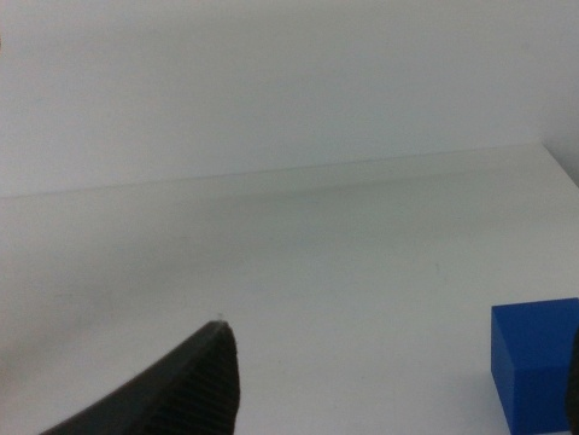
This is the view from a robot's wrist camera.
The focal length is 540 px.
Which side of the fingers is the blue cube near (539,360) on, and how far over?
Right: 7.6cm
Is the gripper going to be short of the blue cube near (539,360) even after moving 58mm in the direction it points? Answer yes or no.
Yes
